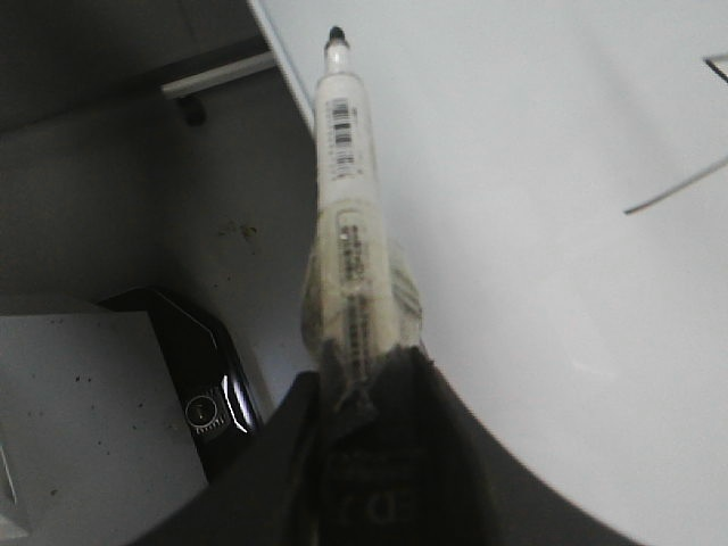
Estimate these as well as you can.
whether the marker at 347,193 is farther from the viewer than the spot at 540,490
Yes
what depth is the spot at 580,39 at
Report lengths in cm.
31.5 cm
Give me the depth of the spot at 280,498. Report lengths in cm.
7.0 cm
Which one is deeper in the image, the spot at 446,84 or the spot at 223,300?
The spot at 223,300
